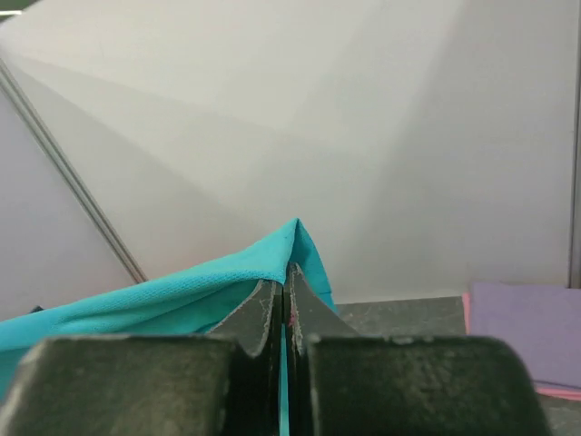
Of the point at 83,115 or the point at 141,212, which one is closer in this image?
the point at 83,115

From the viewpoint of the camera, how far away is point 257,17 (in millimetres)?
670

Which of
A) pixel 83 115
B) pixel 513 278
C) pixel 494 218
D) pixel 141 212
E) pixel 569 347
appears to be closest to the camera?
pixel 569 347

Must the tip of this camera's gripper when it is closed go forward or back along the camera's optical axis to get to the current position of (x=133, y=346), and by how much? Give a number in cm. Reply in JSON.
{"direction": "back", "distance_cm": 11.6}

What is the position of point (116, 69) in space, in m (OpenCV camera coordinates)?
(-0.394, -0.341, 0.803)

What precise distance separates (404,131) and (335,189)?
0.201 m

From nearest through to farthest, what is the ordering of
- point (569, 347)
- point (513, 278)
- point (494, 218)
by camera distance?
point (569, 347) → point (494, 218) → point (513, 278)

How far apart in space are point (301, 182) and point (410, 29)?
1.244 feet

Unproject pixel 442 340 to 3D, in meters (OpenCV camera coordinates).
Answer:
(0.015, 0.012, 0.034)

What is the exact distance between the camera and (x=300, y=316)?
8.8cm

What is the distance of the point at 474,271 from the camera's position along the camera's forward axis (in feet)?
2.785

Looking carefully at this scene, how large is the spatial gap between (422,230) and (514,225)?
7.42 inches

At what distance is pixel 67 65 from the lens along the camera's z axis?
83.2 centimetres

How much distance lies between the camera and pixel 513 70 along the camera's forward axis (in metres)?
0.611

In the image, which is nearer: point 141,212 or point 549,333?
point 549,333

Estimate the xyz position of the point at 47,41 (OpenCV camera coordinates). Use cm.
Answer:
(-55.7, -41.0, 81.0)

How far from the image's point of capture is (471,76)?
0.632 meters

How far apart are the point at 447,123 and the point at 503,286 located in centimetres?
40.0

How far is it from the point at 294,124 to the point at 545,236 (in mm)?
593

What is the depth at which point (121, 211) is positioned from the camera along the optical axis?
104.8cm

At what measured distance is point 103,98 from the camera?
854 mm

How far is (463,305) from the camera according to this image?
0.850m

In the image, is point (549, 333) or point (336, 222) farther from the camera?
point (336, 222)

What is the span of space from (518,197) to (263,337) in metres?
0.815

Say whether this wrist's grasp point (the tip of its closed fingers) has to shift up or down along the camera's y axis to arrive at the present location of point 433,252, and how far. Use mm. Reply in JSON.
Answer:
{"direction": "down", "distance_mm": 59}

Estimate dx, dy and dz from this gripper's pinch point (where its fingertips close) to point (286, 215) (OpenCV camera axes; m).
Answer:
(-0.004, -0.029, 0.756)

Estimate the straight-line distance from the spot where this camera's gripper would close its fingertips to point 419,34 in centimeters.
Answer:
62.6
